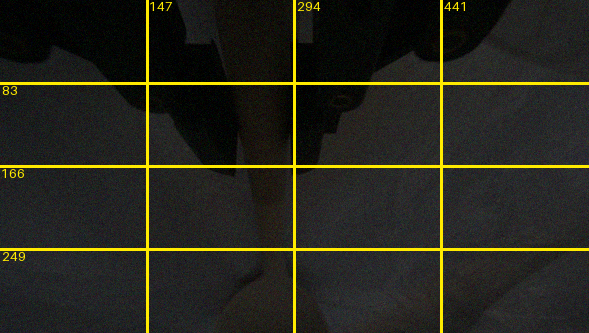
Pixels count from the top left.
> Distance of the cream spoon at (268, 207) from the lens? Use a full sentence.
Relative to the camera, the cream spoon at (268, 207) sits at a depth of 14.5 centimetres.
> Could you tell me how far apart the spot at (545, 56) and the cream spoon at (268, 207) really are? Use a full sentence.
The segment joining the spot at (545, 56) and the cream spoon at (268, 207) has a length of 14.6 centimetres.
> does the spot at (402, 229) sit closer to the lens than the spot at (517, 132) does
no
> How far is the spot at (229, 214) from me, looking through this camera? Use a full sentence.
The spot at (229, 214) sits 18.5 centimetres from the camera.
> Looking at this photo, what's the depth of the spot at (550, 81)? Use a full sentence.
Looking through the camera, the spot at (550, 81) is about 14.7 centimetres away.
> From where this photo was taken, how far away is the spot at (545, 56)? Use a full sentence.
The z-distance from the camera to the spot at (545, 56) is 13.7 centimetres.
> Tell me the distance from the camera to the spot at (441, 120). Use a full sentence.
Seen from the camera, the spot at (441, 120) lies at a depth of 15.5 centimetres.
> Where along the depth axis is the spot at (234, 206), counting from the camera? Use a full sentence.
In this image, the depth of the spot at (234, 206) is roughly 18.0 centimetres.
